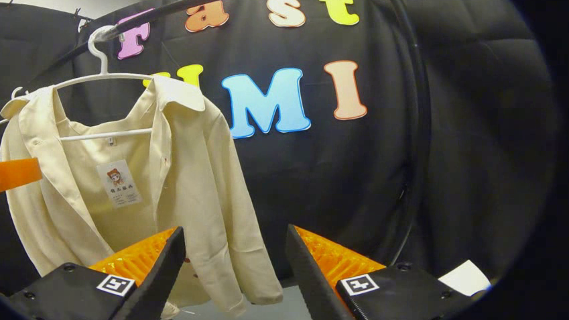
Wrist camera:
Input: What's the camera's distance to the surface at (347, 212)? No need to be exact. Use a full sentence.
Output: Judging by eye, the surface at (347, 212) is 108 centimetres from the camera.
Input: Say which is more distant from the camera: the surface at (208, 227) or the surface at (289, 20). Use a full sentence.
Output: Comparing how far the surface at (208, 227) and the surface at (289, 20) are from the camera, the farther is the surface at (289, 20).
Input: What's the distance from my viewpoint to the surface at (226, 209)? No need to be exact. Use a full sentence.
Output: In camera coordinates, the surface at (226, 209) has a depth of 34 centimetres.
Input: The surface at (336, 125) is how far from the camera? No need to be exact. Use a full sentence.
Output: The depth of the surface at (336, 125) is 92 centimetres.
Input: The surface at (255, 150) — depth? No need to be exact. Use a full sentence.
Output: The surface at (255, 150) has a depth from the camera of 87 centimetres.
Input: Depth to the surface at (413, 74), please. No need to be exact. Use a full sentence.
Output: In this image, the depth of the surface at (413, 74) is roughly 76 centimetres.
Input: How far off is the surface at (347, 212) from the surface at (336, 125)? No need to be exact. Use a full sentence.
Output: The actual distance between the surface at (336, 125) and the surface at (347, 212) is close to 52 centimetres.
